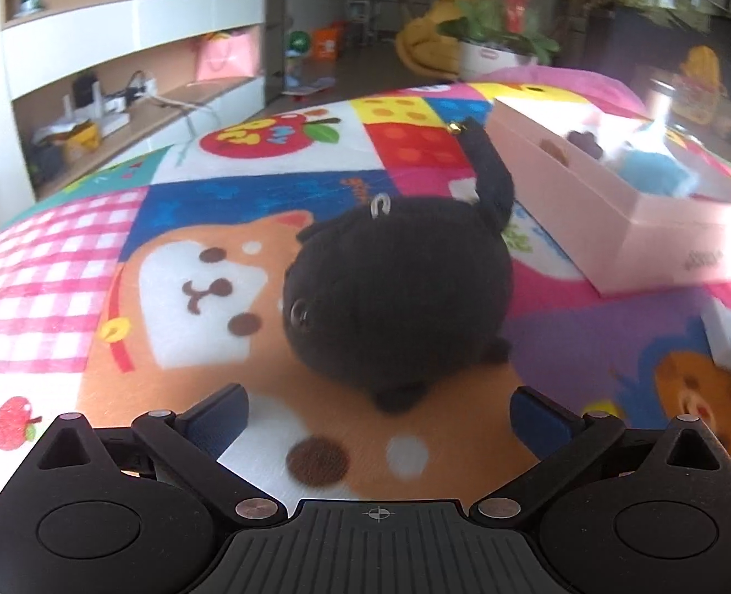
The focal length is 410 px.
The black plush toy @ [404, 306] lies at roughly 13.7 centimetres from the camera.
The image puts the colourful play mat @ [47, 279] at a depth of 20.1 centimetres.
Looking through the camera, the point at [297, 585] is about 4.4 centimetres away.
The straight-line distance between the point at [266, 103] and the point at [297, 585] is 251.4 centimetres.
